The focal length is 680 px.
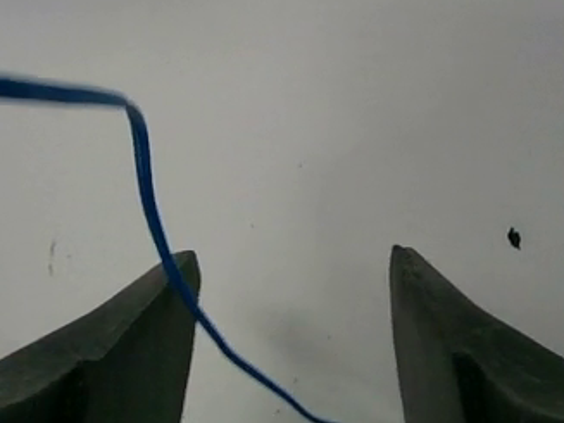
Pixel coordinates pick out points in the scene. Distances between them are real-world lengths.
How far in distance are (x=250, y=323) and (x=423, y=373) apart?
10.0cm

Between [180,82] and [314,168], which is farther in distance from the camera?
[180,82]

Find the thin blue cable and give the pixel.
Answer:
[145,192]

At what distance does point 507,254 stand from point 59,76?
0.637ft

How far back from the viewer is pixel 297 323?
19.2 centimetres

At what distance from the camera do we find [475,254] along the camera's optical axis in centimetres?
16.2

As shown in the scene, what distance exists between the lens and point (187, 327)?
0.14 m

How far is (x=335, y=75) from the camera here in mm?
192

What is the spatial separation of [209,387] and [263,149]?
2.90 inches

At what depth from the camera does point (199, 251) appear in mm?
218

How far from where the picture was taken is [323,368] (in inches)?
7.33

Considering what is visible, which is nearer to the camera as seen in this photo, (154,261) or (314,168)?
(314,168)

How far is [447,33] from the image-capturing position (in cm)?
17.1

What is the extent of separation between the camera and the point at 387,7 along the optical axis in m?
0.18

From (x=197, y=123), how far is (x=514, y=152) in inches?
4.18

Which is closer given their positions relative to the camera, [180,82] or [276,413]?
[276,413]

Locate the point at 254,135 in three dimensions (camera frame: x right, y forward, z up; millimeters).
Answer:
(-8, 208, 23)

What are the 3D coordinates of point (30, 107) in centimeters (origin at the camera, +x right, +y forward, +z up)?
(-10.3, 28.4, 4.3)
